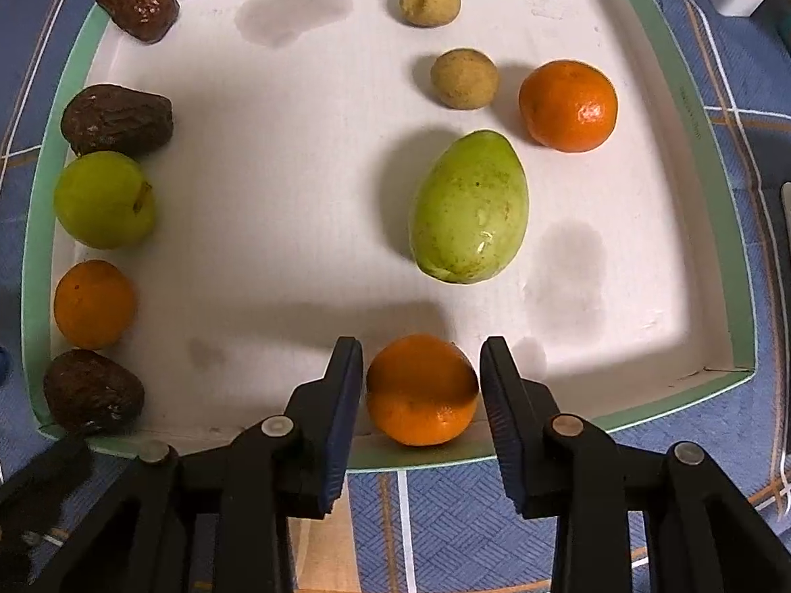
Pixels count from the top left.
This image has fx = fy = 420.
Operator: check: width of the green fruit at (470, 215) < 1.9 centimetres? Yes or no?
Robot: No
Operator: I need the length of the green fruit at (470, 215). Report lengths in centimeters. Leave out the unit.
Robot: 5.1
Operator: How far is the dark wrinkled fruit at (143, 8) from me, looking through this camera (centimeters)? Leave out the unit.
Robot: 14.6
